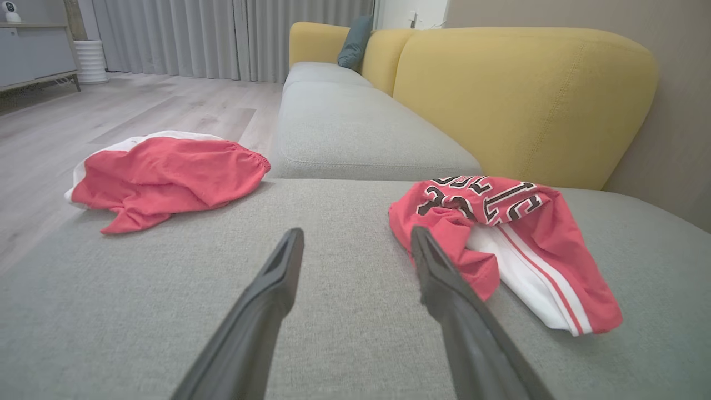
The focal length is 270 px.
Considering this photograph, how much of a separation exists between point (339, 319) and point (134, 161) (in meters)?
0.314

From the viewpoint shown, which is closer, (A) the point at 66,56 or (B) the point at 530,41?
(B) the point at 530,41

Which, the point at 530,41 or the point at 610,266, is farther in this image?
the point at 530,41

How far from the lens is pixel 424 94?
1.171m

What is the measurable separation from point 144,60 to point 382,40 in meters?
2.943

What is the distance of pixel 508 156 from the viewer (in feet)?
2.286

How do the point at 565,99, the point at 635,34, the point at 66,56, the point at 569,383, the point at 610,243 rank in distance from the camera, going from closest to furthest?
the point at 569,383 → the point at 610,243 → the point at 565,99 → the point at 635,34 → the point at 66,56

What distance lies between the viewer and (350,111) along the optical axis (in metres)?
0.904

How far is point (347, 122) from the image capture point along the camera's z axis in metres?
0.777

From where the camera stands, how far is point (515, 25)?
3.517ft

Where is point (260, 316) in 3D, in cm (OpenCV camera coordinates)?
(-2.4, 2.6, 6.8)

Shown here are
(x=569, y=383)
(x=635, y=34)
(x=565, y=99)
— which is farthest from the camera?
(x=635, y=34)

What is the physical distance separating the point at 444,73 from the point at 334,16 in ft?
9.371

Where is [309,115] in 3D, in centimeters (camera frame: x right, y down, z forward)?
(-13.8, -29.4, 82.9)

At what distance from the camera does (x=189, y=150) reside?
1.146 ft

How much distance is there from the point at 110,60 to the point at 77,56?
1049 mm

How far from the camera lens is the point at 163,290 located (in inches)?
9.07

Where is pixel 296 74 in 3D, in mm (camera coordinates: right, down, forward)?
(-375, -883, 1734)

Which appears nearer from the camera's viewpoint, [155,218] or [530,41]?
[155,218]

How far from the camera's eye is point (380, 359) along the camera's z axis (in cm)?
20.1

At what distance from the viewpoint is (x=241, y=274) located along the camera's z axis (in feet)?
0.826

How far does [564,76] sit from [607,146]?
22.5 cm

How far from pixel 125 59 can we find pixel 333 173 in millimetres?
3875
